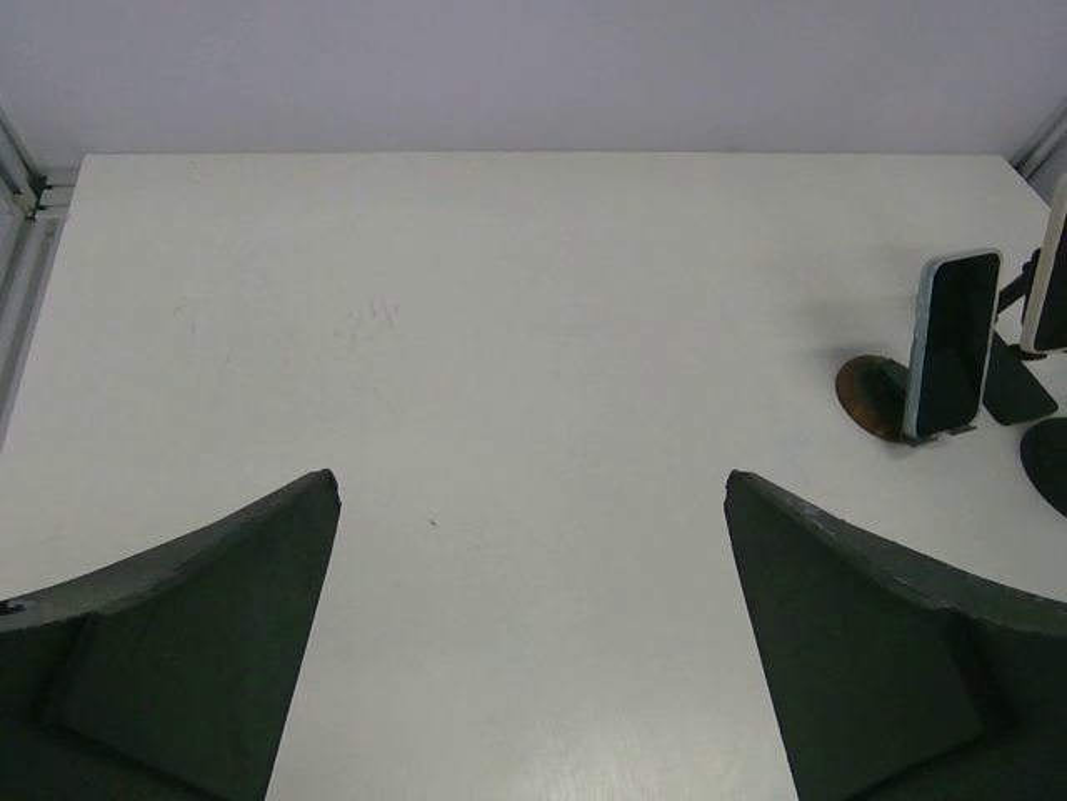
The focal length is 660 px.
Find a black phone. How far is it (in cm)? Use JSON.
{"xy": [957, 287], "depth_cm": 49.6}
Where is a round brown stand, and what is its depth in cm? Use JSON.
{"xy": [872, 382], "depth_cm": 58.4}
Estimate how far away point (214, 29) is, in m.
0.574
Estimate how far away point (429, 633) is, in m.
0.425
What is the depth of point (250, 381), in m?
0.511
